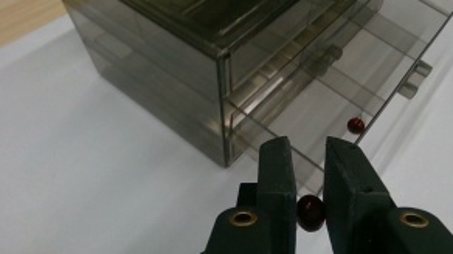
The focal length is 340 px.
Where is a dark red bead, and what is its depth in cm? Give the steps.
Location: (311, 209)
Opposite edges: (311, 195), (311, 231)
Size in pixels = 231 − 195 = 36 px
Real size ≈ 1.0 cm
Depth = focal length × real size ÷ size in pixels = 340 × 1.0 ÷ 36 = 9.4 cm
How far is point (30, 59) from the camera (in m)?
0.27
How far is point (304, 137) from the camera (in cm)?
25.6
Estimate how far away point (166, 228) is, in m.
0.21
